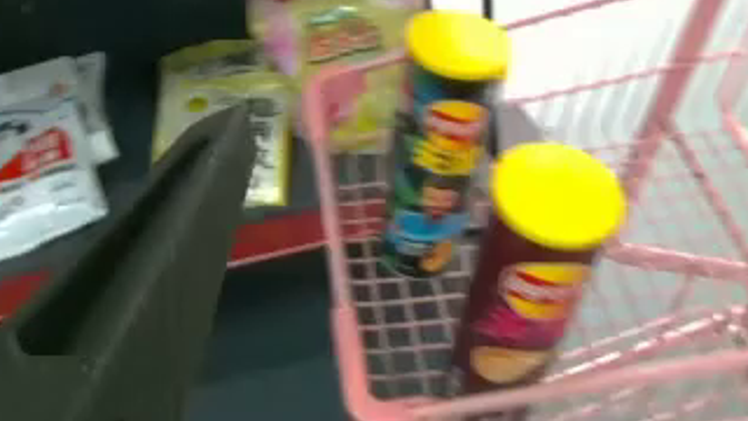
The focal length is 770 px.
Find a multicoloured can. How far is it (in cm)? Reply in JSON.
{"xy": [454, 40], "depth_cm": 46.8}
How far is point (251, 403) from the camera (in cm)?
100.7
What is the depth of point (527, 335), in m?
0.418
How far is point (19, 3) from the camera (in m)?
0.831
